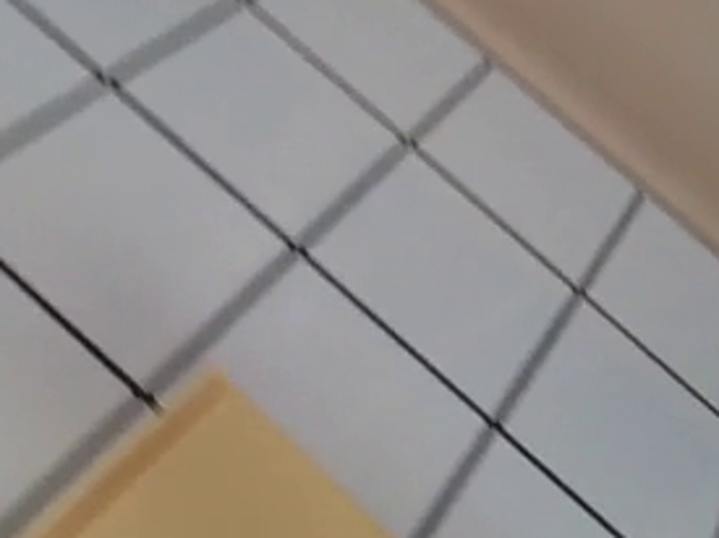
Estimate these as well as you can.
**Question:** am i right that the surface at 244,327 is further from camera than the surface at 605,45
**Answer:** Nope

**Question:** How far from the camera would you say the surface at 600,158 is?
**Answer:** 54.8 centimeters

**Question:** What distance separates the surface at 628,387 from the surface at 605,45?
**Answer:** 19.4 centimeters

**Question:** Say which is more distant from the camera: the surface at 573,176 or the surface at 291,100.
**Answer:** The surface at 573,176

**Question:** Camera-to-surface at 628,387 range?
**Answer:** 45.2 centimeters

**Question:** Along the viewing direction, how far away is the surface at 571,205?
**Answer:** 51.0 centimeters

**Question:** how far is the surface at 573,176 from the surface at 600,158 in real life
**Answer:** 2.9 centimeters

